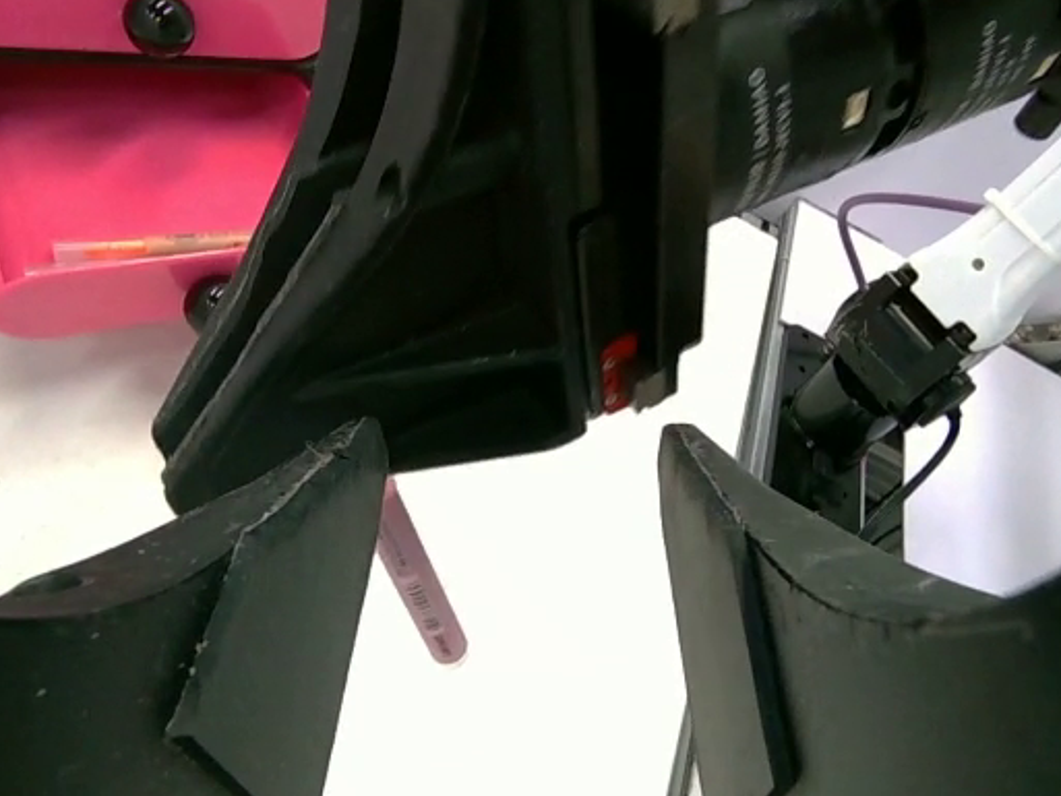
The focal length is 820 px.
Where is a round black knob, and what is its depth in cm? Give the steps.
Position in the image: (160, 21)
Edges: (125, 23), (193, 23)
Apparent size = 193 - 125 = 68 px
Actual size ≈ 2.8 cm
Depth = focal length * actual size / apparent size = 820 * 2.8 / 68 = 33.8 cm
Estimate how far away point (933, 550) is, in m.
0.57
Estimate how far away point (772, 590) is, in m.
0.07
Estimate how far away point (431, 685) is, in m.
0.38
